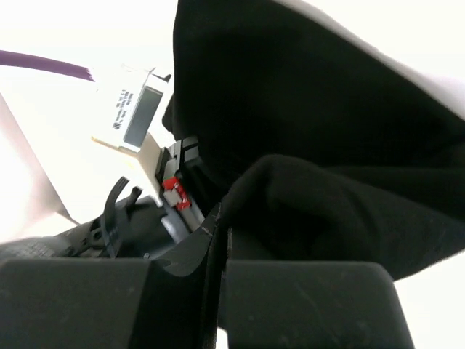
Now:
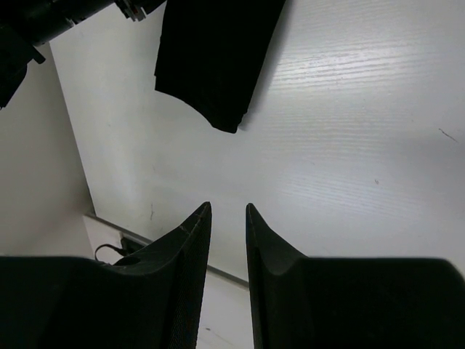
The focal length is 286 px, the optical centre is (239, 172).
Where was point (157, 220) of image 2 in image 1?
hidden
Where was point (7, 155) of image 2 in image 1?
out of view
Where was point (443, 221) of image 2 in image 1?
out of view
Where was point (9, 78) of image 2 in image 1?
moved
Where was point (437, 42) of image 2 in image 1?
out of view
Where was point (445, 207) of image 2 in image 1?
out of view
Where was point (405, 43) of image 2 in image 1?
out of view
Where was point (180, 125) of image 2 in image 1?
hidden
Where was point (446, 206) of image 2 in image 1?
out of view
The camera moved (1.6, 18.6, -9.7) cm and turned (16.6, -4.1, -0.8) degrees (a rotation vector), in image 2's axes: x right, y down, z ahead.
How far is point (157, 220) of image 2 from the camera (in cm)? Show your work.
Match in image 1: hidden, so can't triangulate
Depth by eye ≈ 56.3 cm
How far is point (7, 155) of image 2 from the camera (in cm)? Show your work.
Match in image 1: out of view, so can't triangulate
Depth by eye ≈ 64.1 cm
